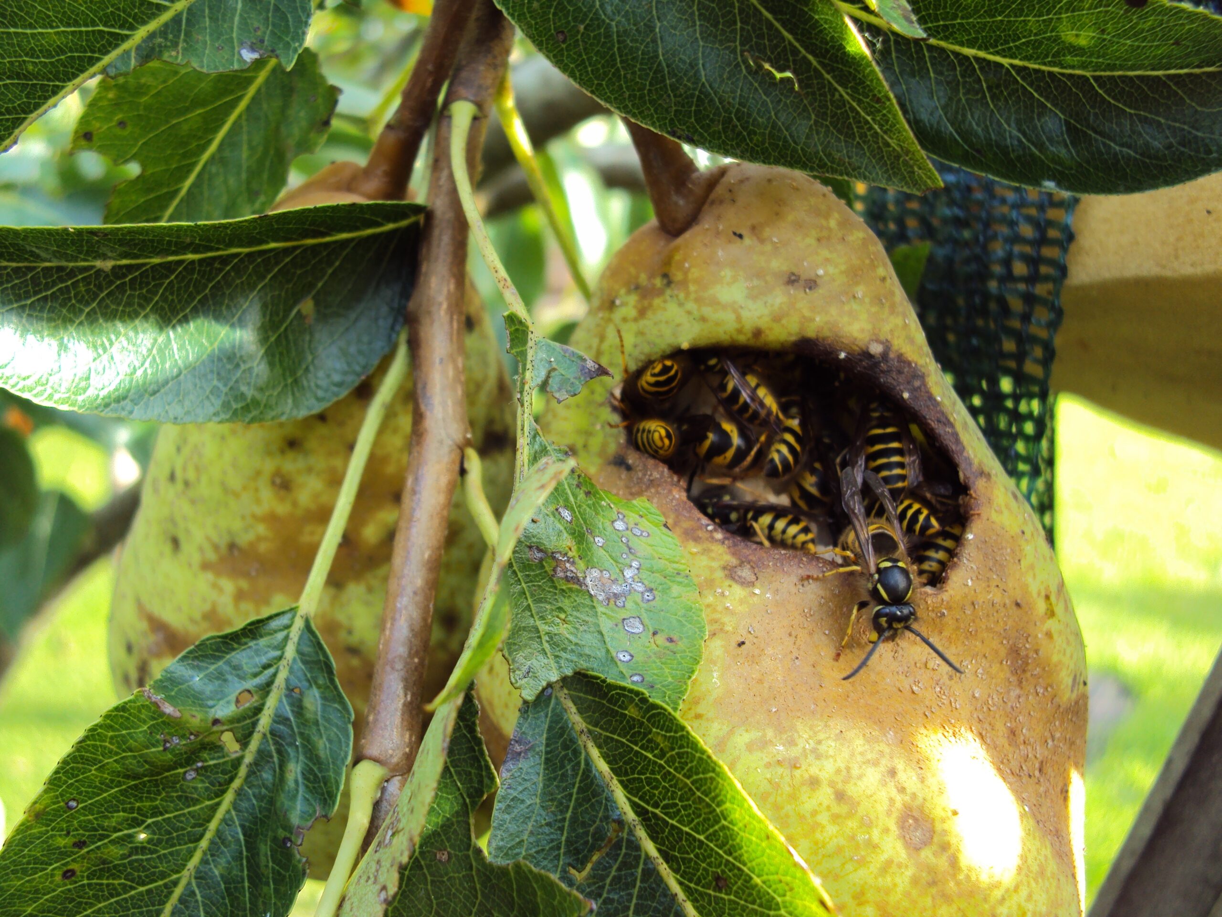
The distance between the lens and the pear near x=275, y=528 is 0.189m.
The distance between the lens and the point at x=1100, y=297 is 0.213m.
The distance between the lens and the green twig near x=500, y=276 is 0.161m.
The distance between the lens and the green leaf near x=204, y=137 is 0.196m.
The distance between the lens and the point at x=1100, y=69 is 0.166m.
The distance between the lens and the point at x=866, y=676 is 0.157m.
